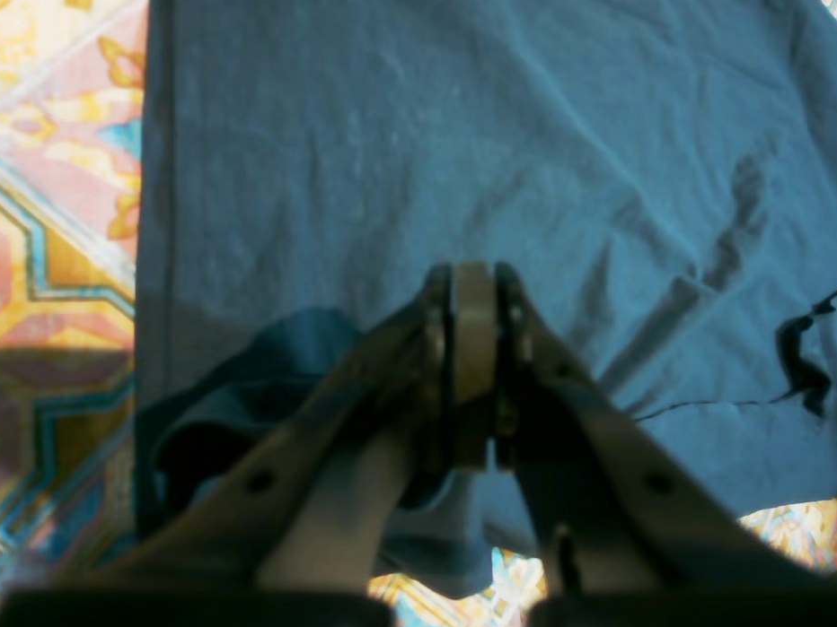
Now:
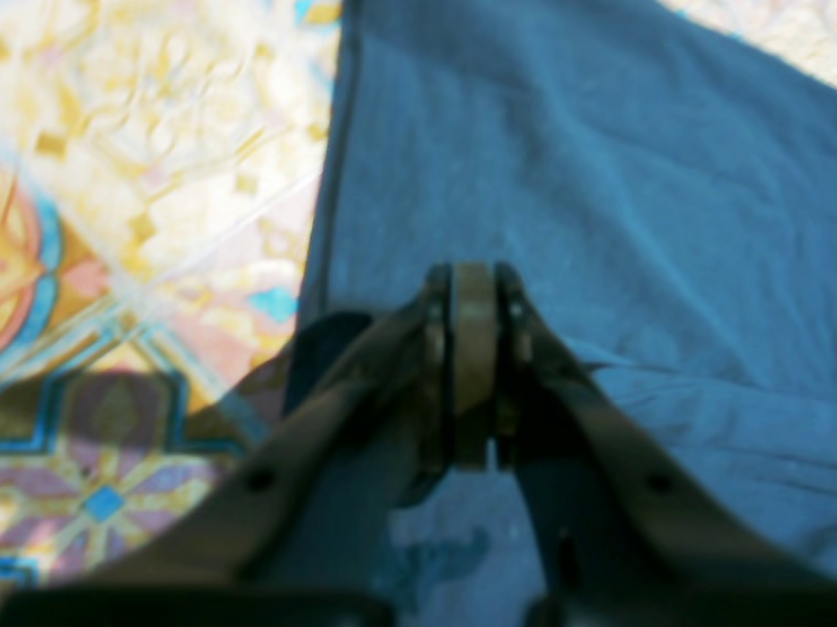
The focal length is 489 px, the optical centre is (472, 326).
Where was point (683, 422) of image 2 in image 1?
[587, 261]
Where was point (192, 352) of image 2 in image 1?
[42, 192]
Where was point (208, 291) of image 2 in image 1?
[50, 123]
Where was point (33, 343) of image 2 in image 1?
out of view
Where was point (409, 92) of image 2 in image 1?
out of view
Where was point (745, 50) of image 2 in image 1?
out of view
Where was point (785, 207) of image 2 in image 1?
[687, 50]
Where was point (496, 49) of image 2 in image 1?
out of view
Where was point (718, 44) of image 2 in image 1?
out of view
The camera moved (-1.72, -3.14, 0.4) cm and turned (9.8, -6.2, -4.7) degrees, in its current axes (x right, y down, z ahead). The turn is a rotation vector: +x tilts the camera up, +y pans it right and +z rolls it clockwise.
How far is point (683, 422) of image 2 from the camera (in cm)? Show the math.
Match in image 1: (587, 261)
Lens distortion: small
Corrected for the turn = (587, 261) rotated by (-9.8, 6.2, 4.7) degrees = (645, 356)
Disparity in y = 356 - 422 = -66 px
Pixels from centre = 356 - 326 = 30 px
Depth = (focal length * move down - pixels from centre * move ahead) / disparity = (489 * (-3.14) - 30 * 0.4) / (-66) = (-1535.46 - 12) / (-66) = -1547.46 / (-66) = 23.4 cm
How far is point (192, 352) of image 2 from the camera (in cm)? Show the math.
Match in image 1: (42, 192)
Lens distortion: small
Corrected for the turn = (42, 192) rotated by (-9.8, 6.2, 4.7) degrees = (148, 257)
Disparity in y = 257 - 352 = -95 px
Pixels from centre = 257 - 326 = -69 px
Depth = (focal length * move down - pixels from centre * move ahead) / disparity = (489 * (-3.14) - (-69) * 0.4) / (-95) = (-1535.46 - (-27.6)) / (-95) = -1507.86 / (-95) = 15.9 cm
